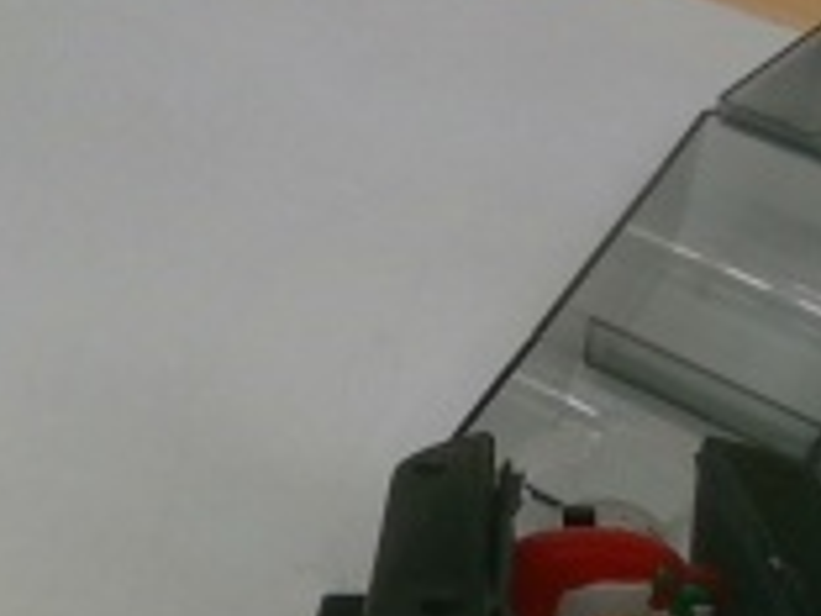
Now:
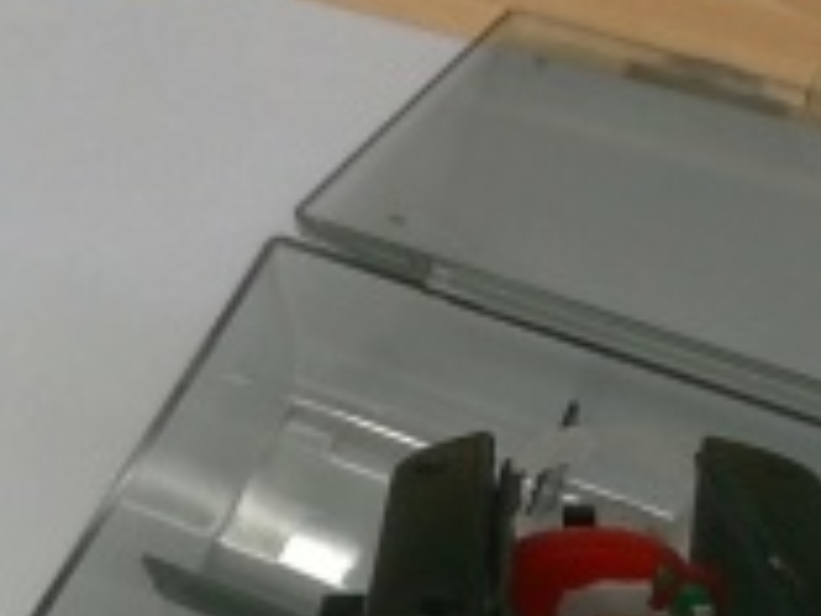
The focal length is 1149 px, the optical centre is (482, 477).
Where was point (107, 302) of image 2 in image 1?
[523, 173]
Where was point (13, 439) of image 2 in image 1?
[452, 254]
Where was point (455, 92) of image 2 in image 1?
[793, 65]
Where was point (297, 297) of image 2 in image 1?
[714, 162]
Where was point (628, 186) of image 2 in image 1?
out of view
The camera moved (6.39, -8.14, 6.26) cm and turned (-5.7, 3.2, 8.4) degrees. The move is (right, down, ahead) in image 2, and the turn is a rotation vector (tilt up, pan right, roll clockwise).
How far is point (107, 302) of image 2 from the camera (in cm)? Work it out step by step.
Match in image 1: (523, 173)
Lens distortion: small
Without the rotation = (523, 173) rotated by (5.7, -3.2, -8.4) degrees = (404, 49)
Disparity in x = 404 − 107 = 297 px
Pixels from centre = 404 − 482 = -78 px
Depth = (focal length × move right − pixels from centre × move ahead) ÷ disparity = (1149 × 6.39 − (-78) × 6.26) ÷ 297 = (7342.11 − (-488.28)) ÷ 297 = 7830.39 ÷ 297 = 26.4 cm
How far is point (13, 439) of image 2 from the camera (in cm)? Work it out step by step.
Match in image 1: (452, 254)
Lens distortion: small
Without the rotation = (452, 254) rotated by (5.7, -3.2, -8.4) degrees = (345, 144)
Disparity in x = 345 − 13 = 332 px
Pixels from centre = 345 − 482 = -137 px
Depth = (focal length × move right − pixels from centre × move ahead) ÷ disparity = (1149 × 6.39 − (-137) × 6.26) ÷ 332 = (7342.11 − (-857.62)) ÷ 332 = 8199.73 ÷ 332 = 24.7 cm
